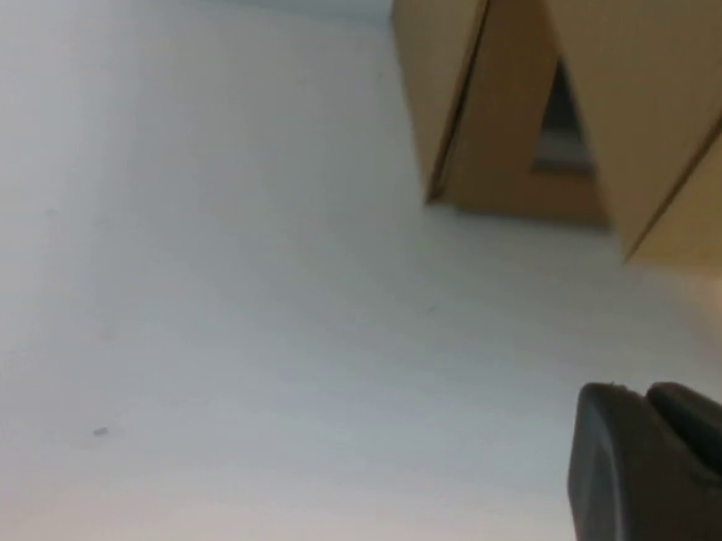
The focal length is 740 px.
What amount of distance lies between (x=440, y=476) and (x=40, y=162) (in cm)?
28.2

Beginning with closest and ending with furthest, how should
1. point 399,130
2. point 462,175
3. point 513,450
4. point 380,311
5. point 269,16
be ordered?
point 513,450, point 380,311, point 462,175, point 399,130, point 269,16

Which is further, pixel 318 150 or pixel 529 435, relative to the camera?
pixel 318 150

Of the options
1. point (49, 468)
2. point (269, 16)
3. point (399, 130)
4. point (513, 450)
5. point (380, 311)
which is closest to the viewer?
point (49, 468)

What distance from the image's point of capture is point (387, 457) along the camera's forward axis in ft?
0.962

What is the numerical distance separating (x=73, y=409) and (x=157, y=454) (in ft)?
0.125

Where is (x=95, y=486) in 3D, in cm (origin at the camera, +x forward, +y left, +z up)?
(25.8, 9.2, -7.5)

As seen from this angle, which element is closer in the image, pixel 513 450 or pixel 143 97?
pixel 513 450

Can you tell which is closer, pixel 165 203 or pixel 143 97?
pixel 165 203

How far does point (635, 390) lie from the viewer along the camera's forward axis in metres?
0.354

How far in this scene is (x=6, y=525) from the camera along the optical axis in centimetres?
24.0

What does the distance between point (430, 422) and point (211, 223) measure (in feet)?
0.541

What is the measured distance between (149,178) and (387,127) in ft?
0.600

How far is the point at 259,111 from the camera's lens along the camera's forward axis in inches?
20.36

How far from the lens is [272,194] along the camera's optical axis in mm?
435

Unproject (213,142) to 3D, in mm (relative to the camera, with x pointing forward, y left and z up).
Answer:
(472, 93, 81)

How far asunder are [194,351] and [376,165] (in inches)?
8.39

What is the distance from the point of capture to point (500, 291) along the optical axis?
0.399m

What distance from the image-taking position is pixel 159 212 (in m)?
0.398

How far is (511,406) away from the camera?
0.330 m

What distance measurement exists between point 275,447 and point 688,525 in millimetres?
223

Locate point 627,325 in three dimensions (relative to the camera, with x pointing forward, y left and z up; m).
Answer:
(0.396, -0.140, -0.029)

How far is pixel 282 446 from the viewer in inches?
11.30
